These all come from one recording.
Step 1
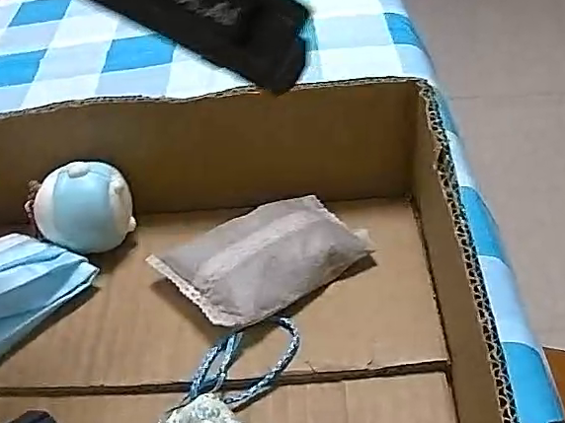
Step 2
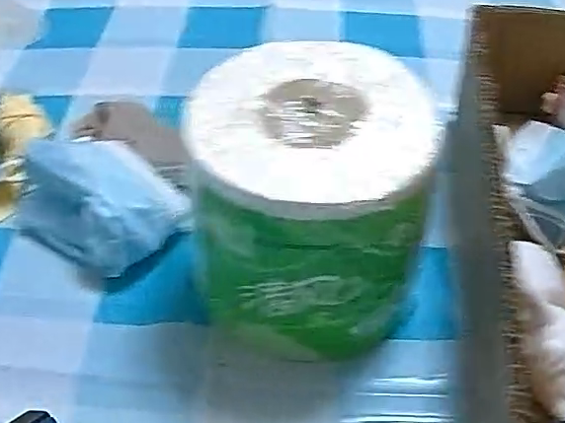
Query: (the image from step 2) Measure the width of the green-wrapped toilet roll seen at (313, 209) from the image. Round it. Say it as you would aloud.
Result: Three inches
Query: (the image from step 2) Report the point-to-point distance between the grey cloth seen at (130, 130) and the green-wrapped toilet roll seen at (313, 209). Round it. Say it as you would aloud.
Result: Seven inches
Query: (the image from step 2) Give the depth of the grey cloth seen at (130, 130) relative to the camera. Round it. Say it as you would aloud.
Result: Fifteen inches
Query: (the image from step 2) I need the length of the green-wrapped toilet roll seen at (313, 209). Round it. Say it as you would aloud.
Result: Five inches
